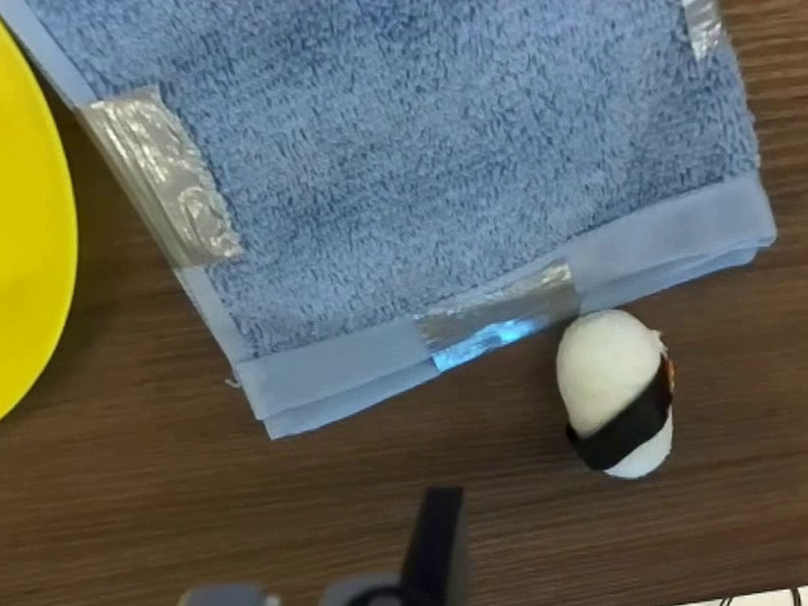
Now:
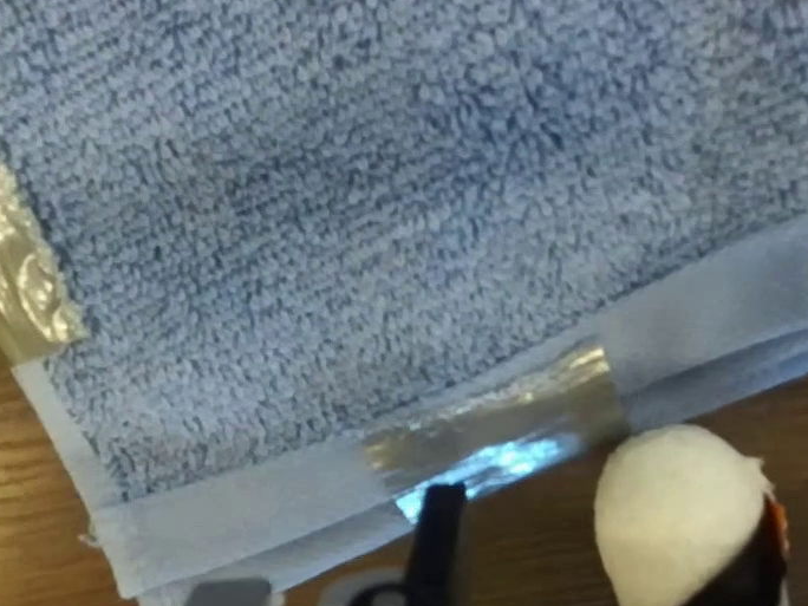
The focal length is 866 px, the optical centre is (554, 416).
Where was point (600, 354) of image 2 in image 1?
[566, 268]
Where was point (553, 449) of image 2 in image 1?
[533, 325]
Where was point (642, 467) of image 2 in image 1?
[587, 337]
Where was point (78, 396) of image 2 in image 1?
[230, 290]
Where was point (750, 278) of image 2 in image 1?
[661, 225]
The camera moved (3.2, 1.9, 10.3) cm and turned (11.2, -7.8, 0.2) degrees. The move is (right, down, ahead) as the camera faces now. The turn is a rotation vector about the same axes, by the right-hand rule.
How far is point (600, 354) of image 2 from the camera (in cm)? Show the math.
Match in image 1: (566, 268)
Lens distortion: small
Without the rotation = (566, 268) rotated by (-11.2, 7.8, -0.2) degrees = (684, 438)
Disparity in x = 684 − 600 = 84 px
Pixels from centre = 684 − 554 = 130 px
Depth = (focal length × move right − pixels from centre × move ahead) ÷ disparity = (866 × 3.2 − 130 × 10.3) ÷ 84 = (2771.2 − 1339) ÷ 84 = 1432.2 ÷ 84 = 17.1 cm
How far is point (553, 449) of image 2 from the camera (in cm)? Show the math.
Match in image 1: (533, 325)
Lens distortion: small
Without the rotation = (533, 325) rotated by (-11.2, 7.8, -0.2) degrees = (652, 495)
Disparity in x = 652 − 553 = 99 px
Pixels from centre = 652 − 554 = 98 px
Depth = (focal length × move right − pixels from centre × move ahead) ÷ disparity = (866 × 3.2 − 98 × 10.3) ÷ 99 = (2771.2 − 1009.4) ÷ 99 = 1761.8 ÷ 99 = 17.8 cm
